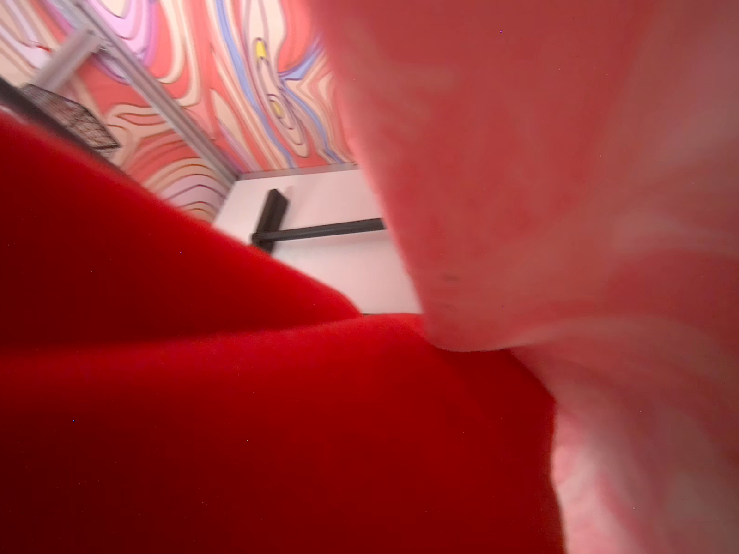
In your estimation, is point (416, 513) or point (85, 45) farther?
point (85, 45)

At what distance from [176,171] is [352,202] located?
18.33 inches

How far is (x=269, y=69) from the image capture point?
0.560m

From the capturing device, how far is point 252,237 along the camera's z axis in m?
0.620

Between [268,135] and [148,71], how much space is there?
274 millimetres

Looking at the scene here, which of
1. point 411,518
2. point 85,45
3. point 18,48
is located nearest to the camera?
point 411,518

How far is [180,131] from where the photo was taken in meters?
0.714

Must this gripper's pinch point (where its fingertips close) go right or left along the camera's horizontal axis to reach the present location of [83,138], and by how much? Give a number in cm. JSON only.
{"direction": "left", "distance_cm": 53.9}

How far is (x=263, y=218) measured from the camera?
2.100 ft

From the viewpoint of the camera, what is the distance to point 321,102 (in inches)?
23.25

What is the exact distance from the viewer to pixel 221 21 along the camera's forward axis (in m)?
0.506

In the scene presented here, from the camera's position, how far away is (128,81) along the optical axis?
0.611m

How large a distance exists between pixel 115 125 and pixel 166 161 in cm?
11.3

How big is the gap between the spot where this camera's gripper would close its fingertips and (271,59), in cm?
63.3

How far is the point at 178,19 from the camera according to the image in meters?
0.519

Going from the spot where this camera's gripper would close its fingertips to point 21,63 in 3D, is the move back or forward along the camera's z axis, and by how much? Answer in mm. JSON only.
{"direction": "forward", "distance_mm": 380}

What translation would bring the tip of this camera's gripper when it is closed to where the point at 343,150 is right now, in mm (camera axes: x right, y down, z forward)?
(-52, -307, 576)

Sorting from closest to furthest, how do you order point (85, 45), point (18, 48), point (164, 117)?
point (18, 48), point (85, 45), point (164, 117)

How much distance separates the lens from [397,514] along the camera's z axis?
6.5cm

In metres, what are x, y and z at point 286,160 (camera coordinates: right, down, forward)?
(-0.207, -0.266, 0.744)

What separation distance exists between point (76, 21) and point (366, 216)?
0.626m

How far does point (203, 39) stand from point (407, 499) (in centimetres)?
72.2

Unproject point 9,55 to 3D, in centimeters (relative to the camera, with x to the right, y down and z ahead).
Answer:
(-60.0, -34.5, 46.2)

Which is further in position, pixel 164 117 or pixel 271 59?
pixel 164 117

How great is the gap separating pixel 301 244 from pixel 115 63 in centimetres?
51.2

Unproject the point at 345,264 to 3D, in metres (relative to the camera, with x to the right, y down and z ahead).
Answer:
(-0.046, -0.020, 0.546)

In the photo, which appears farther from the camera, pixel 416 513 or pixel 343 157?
pixel 343 157
